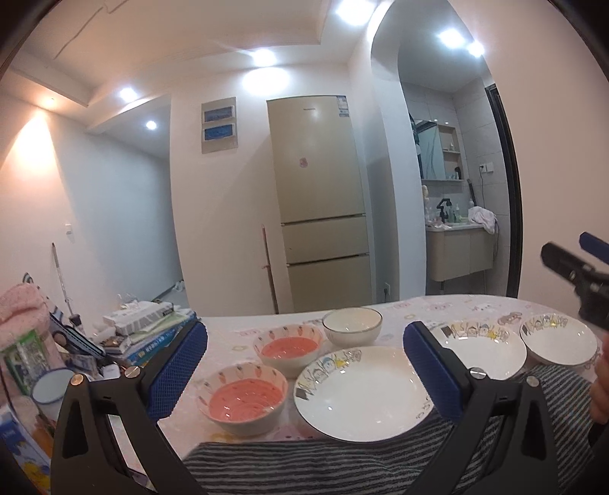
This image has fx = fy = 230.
Question: Of point (290, 217) and point (141, 221), which is a longer way from the camera?
Answer: Ranking point (290, 217) and point (141, 221) by depth, the farther comes out as point (141, 221).

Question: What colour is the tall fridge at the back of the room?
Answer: Beige

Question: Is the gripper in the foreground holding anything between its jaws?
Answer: No, its jaws are open and nothing is gripped between them.

Question: Which is at less depth: the wide shallow white plate near (361, 392) or point (144, 266)?
Answer: Of the wide shallow white plate near (361, 392) and point (144, 266), the camera is closer to the wide shallow white plate near (361, 392).

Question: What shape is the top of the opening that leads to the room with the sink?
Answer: Arched, curved

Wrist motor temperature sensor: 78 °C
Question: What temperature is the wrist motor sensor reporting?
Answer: 78 °C

